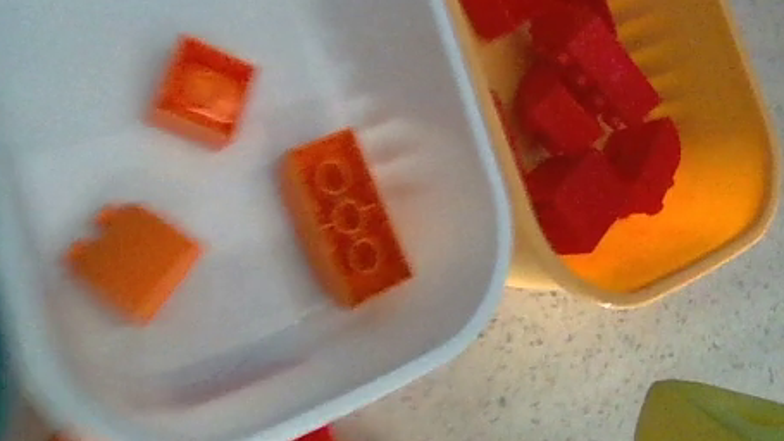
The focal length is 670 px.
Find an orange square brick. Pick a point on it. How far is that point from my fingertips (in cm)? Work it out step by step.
Where the fingertips would meet: at (303, 414), depth ≈ 9.3 cm
Orange square brick: at (135, 262), depth ≈ 21.3 cm
Forward = object depth − fingertip depth = 21.3 − 9.3 = 12.0 cm
Right of the fingertips ≈ -5.2 cm
Down from the fingertips ≈ -0.4 cm
Distance = √(forward² + right² + down²) = √(12.0² + (-5.2)² + (-0.4)²) = 13.1 cm
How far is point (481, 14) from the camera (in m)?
0.32
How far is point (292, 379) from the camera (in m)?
0.22
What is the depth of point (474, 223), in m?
0.24
